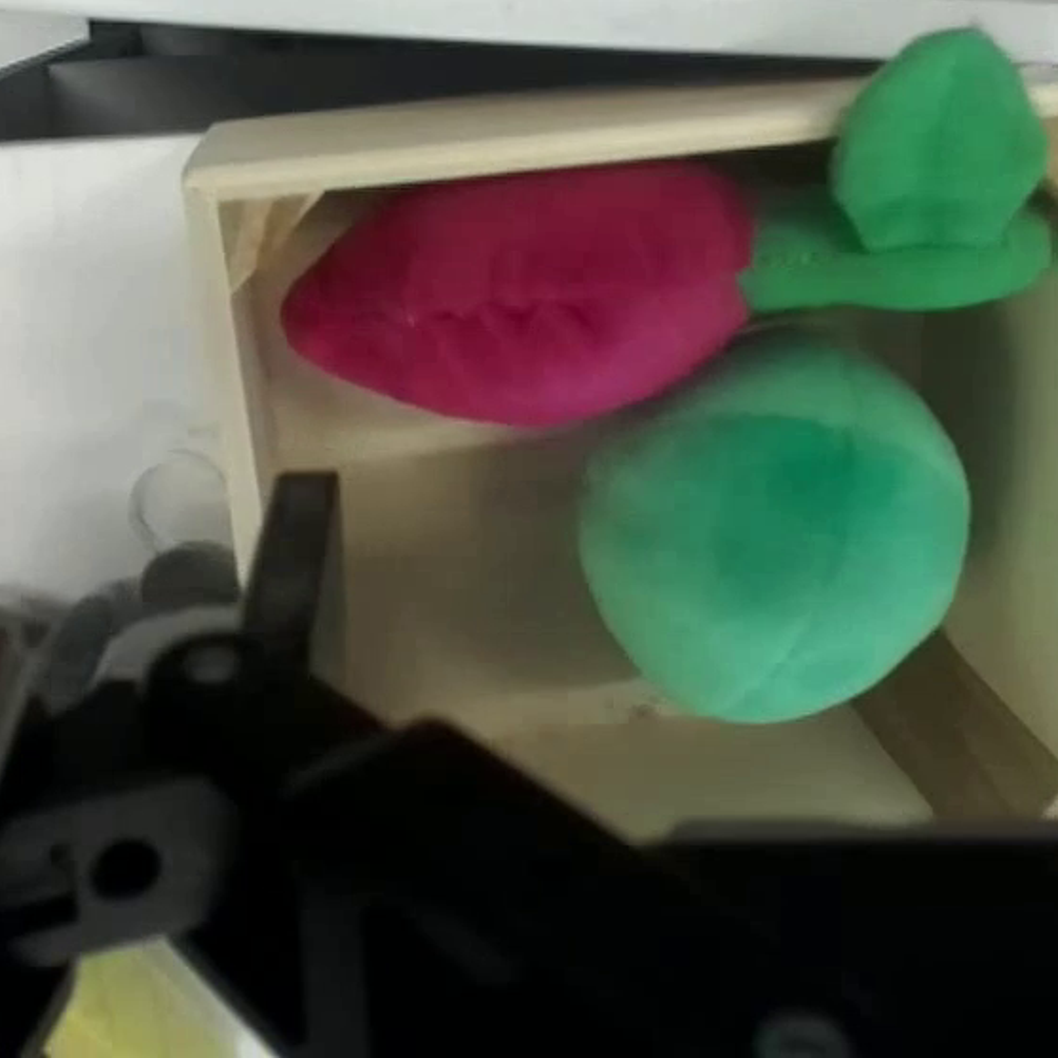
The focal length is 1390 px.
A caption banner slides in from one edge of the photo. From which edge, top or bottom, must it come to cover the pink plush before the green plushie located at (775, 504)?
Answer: top
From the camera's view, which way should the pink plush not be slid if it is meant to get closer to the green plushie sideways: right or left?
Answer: left
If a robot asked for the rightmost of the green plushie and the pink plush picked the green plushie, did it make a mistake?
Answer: no
